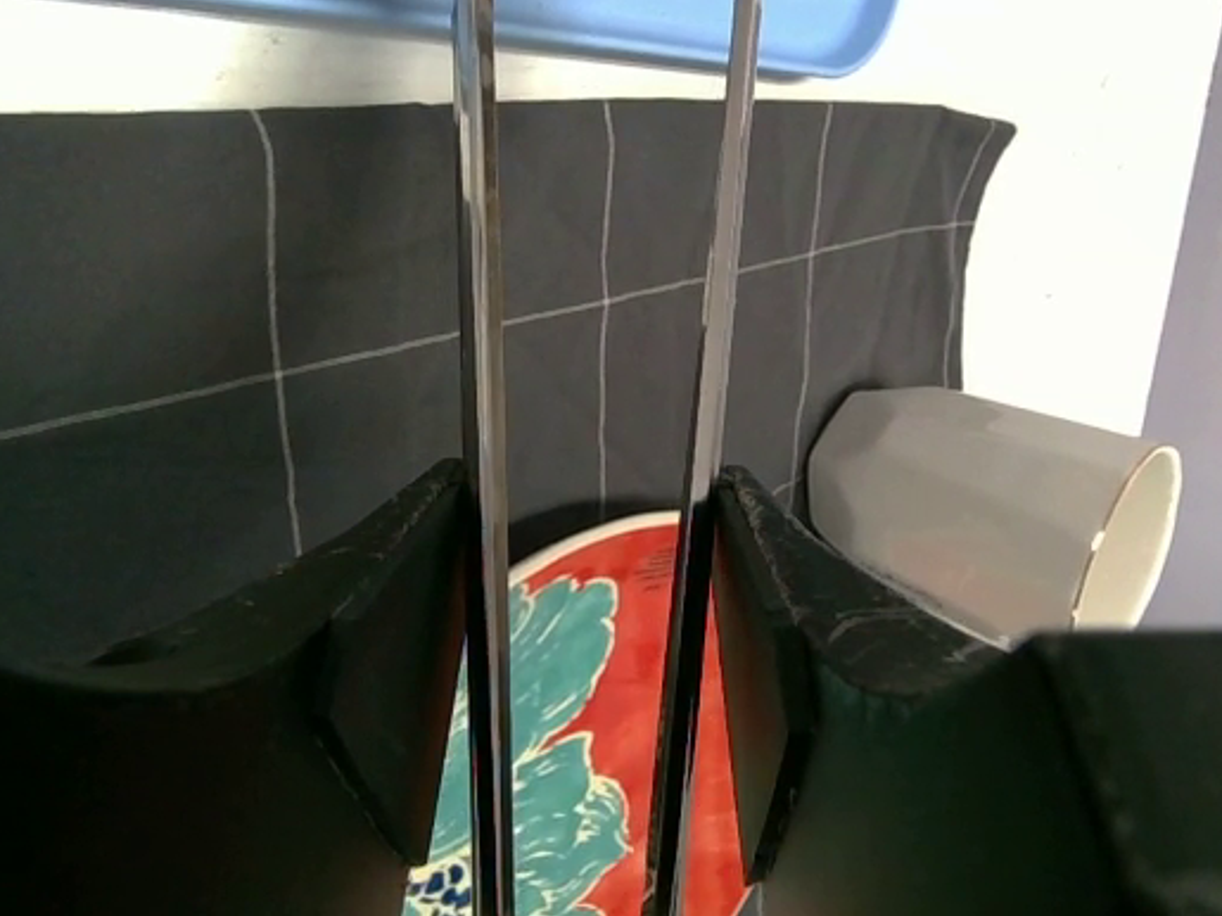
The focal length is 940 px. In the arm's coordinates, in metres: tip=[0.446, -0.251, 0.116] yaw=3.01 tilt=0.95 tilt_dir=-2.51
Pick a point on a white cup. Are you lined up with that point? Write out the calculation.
White cup: pixel (1026, 523)
Spot straight below the gripper: (319, 372)
Gap right in the picture: about 0.182 m
Gap up in the picture: about -0.068 m
Picture right, in the arm's axes = (cos(yaw), sin(yaw)) = (cos(3.01), sin(3.01)) = (-0.991, 0.131)
Picture up, in the arm's axes = (-sin(yaw), cos(yaw)) = (-0.131, -0.991)
Move = gap right * picture right + gap up * picture up = 0.182 * (-0.991, 0.131) + (-0.068) * (-0.131, -0.991) = (-0.171, 0.091) m
Goal = tip + move = (0.446, -0.251) + (-0.171, 0.091) = (0.275, -0.160) m
Distance to move = sqrt((-0.171)^2 + 0.091^2) = 0.194 m
Lined up (within 0.02 m)? 0.194 >= 0.02, so no
